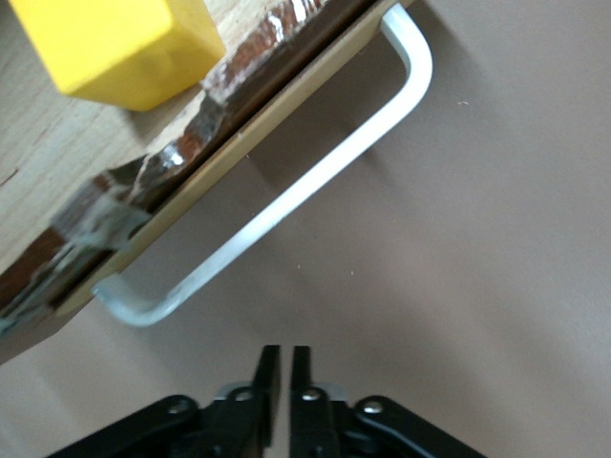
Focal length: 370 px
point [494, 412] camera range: 11.7 in
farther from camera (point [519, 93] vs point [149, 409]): point [519, 93]
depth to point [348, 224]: 11.4 in
